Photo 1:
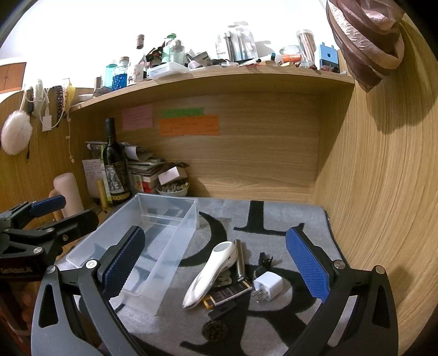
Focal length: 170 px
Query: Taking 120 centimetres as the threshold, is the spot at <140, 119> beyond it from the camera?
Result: No.
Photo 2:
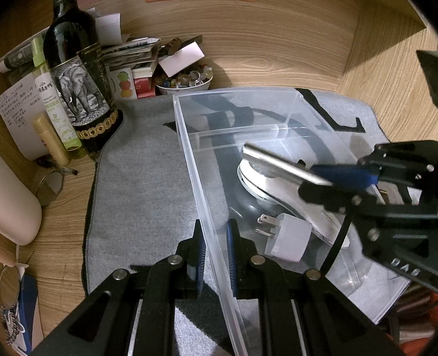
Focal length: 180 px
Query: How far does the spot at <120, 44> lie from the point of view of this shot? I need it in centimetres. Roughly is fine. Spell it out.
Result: Eighteen centimetres.
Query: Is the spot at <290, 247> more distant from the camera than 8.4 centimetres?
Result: Yes.
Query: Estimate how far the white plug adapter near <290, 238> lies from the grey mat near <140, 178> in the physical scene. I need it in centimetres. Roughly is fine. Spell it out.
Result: Seventeen centimetres.
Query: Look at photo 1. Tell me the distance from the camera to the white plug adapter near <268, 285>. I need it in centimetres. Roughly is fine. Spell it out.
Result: Twenty centimetres.
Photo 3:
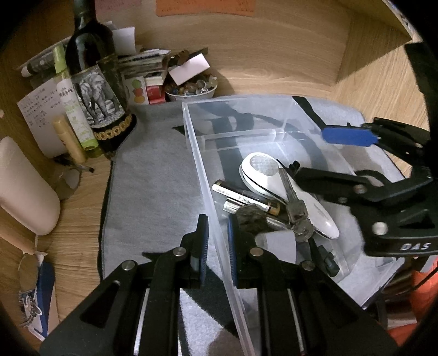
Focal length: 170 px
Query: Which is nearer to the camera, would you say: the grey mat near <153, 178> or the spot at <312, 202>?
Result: The spot at <312, 202>.
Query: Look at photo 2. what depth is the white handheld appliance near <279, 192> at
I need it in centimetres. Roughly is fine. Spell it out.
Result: Sixteen centimetres.
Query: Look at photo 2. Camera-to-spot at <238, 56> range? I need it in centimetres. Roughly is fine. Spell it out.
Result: Thirty-three centimetres.
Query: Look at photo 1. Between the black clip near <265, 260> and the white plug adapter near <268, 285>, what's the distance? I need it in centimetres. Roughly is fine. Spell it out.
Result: Seven centimetres.
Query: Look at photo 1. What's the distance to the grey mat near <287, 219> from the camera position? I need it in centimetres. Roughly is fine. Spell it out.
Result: Forty centimetres.
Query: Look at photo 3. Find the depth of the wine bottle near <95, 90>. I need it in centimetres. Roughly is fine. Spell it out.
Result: Fourteen centimetres.
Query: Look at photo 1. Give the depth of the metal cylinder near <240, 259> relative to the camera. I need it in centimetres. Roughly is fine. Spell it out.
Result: Twenty-eight centimetres.
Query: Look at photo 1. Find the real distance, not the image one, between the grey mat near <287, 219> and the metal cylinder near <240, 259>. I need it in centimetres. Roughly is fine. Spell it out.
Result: Nineteen centimetres.
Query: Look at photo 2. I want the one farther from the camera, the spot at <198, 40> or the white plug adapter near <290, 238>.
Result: The spot at <198, 40>.
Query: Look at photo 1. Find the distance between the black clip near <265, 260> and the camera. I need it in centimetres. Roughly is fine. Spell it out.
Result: Twenty-seven centimetres.
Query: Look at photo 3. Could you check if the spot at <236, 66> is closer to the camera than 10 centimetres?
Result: No.
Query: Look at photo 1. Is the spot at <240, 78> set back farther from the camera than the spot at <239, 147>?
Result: No.
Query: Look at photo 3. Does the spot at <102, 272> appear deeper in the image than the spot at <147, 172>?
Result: No.
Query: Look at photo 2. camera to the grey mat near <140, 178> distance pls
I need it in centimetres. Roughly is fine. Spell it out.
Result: Twenty centimetres.
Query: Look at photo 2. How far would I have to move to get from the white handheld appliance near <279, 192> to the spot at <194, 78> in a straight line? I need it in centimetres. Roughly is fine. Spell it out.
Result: Twenty-three centimetres.
